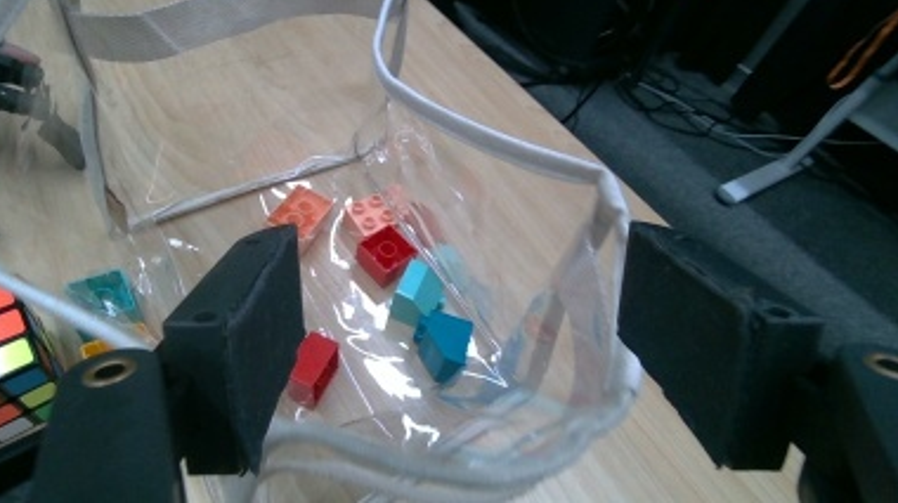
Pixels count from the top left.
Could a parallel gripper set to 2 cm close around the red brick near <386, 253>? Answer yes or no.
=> No
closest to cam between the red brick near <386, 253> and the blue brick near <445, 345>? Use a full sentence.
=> Of the red brick near <386, 253> and the blue brick near <445, 345>, nearest the camera position is the blue brick.
